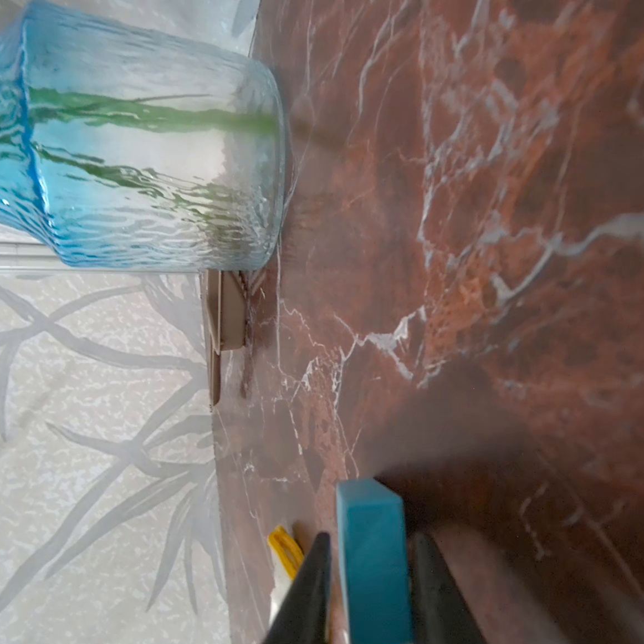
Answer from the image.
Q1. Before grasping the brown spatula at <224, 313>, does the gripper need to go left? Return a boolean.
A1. True

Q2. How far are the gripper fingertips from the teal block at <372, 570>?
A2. About 0.6 centimetres.

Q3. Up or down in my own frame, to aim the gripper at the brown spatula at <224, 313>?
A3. Down.

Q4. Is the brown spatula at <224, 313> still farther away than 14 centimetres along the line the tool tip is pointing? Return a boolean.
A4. True

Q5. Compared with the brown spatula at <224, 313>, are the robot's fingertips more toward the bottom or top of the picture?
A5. Bottom.

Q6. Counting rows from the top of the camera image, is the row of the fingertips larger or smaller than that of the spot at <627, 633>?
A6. Smaller.

